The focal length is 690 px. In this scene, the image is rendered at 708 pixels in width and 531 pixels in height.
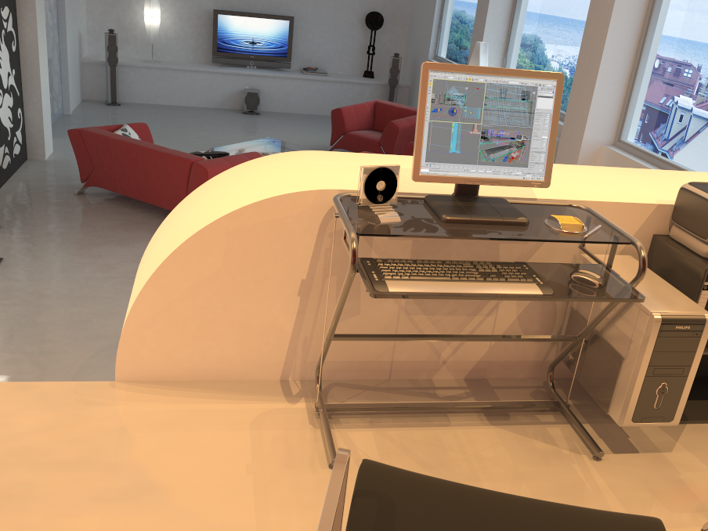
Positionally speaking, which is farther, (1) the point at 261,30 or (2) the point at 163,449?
(1) the point at 261,30

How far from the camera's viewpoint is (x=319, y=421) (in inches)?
92.3

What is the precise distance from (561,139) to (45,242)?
472cm

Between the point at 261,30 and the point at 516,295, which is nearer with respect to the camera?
the point at 516,295

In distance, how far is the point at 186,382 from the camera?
2469 mm

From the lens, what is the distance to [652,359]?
7.06 feet

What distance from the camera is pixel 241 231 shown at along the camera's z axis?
2.29 metres

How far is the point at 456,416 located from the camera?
246 centimetres

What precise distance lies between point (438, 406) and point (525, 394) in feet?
1.32

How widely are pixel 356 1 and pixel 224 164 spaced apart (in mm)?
7040

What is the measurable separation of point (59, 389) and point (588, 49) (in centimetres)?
530

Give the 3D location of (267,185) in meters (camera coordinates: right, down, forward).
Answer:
(-0.30, -0.28, 2.38)

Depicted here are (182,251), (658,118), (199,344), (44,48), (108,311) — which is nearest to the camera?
(182,251)

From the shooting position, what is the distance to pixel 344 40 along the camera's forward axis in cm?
1228

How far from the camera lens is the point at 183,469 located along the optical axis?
206 centimetres

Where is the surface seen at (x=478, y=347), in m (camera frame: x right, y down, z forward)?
(0.47, 0.31, 2.65)

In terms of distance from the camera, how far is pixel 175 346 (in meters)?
2.42

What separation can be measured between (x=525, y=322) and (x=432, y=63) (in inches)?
42.7

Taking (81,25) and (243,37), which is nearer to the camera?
(81,25)

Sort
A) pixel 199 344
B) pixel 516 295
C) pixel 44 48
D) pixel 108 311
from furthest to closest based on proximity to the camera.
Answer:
pixel 44 48, pixel 108 311, pixel 199 344, pixel 516 295

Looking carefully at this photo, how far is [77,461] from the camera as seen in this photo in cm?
204

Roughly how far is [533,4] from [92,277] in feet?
18.5

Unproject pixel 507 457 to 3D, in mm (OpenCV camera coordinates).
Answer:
(500, 624, 2280)
